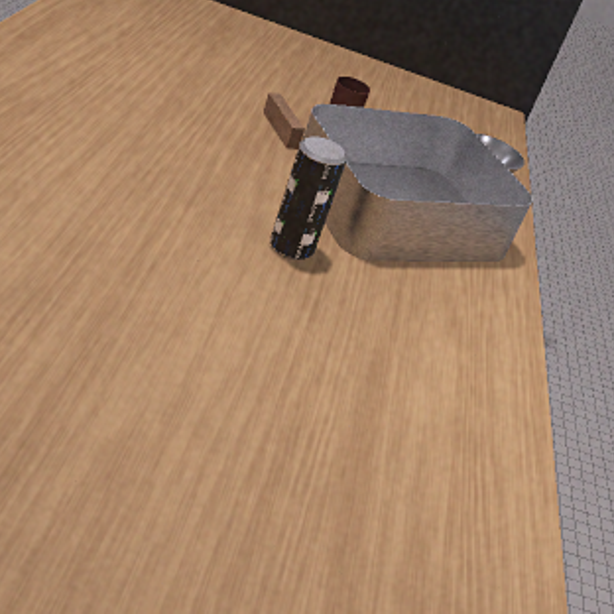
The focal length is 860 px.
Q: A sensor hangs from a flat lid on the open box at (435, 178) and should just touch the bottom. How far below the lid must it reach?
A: approx. 85 millimetres
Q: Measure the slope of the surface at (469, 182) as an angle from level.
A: approx. 89°
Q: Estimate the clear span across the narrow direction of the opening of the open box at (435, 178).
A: approx. 220 millimetres
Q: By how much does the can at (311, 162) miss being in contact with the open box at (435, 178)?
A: approx. 37 millimetres
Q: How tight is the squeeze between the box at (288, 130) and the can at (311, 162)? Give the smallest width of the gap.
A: approx. 209 millimetres
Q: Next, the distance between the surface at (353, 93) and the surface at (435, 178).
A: approx. 188 millimetres
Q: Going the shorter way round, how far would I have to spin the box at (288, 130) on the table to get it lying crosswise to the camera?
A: approx. 68°
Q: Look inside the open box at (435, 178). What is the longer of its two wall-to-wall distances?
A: approx. 247 millimetres
